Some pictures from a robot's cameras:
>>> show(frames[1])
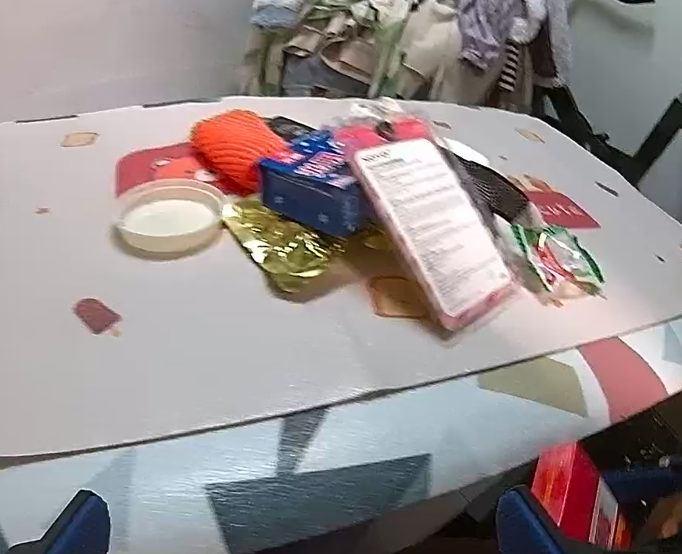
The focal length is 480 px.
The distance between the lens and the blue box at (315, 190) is 32.4 centimetres.
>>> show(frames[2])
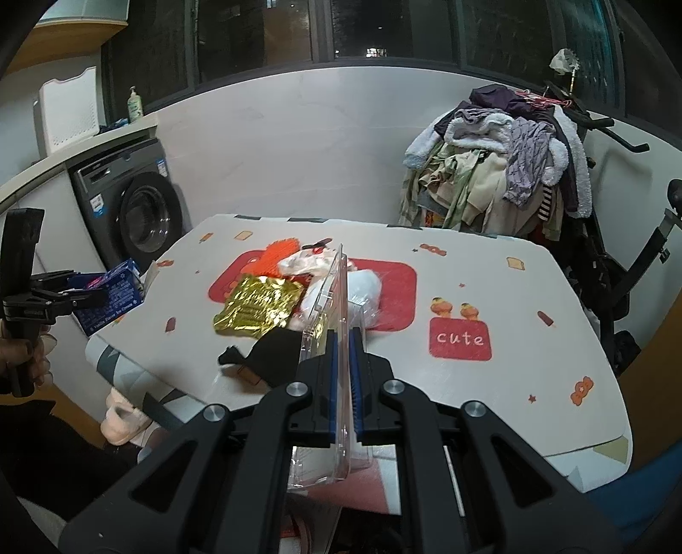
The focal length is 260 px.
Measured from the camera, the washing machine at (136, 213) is 98.3 centimetres away.
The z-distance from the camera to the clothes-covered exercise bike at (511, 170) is 62.9 centimetres.
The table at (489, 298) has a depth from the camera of 39.8 centimetres.
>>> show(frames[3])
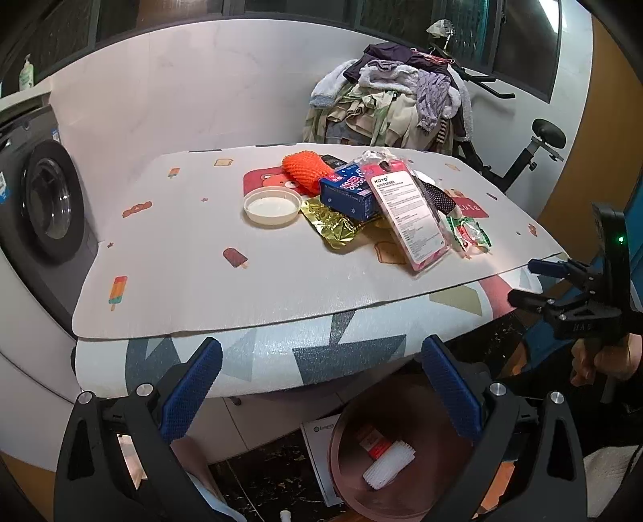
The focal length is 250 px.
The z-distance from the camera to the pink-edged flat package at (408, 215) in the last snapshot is 31.7 centimetres.
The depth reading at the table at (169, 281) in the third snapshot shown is 25.4 centimetres.
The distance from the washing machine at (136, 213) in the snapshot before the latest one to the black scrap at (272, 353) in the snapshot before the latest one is 120.7 centimetres.
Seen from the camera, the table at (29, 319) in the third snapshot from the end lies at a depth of 26.4 centimetres.
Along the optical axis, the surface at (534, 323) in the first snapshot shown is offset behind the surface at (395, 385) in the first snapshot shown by 6.7 centimetres.
